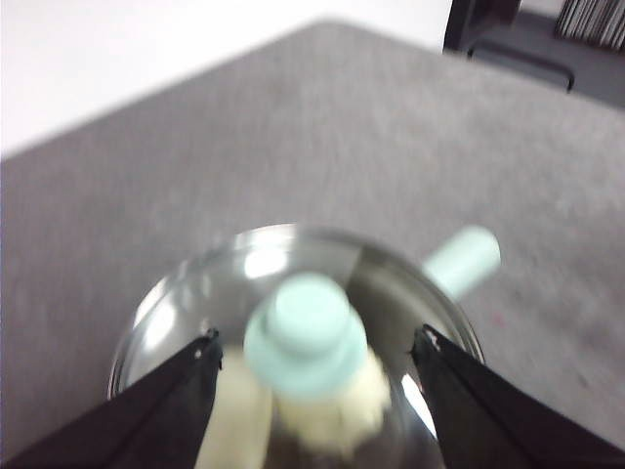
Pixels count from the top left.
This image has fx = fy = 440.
**Question:** How far forward must the end effector still travel before its fingertips come level with the knob near 304,332?
**Answer:** about 2.2 centimeters

**Question:** What two moves in the plane perpendicular to the gripper's axis would put the TCP in line with the knob near 304,332?
**Answer:** left by 0.6 centimeters, down by 1.7 centimeters

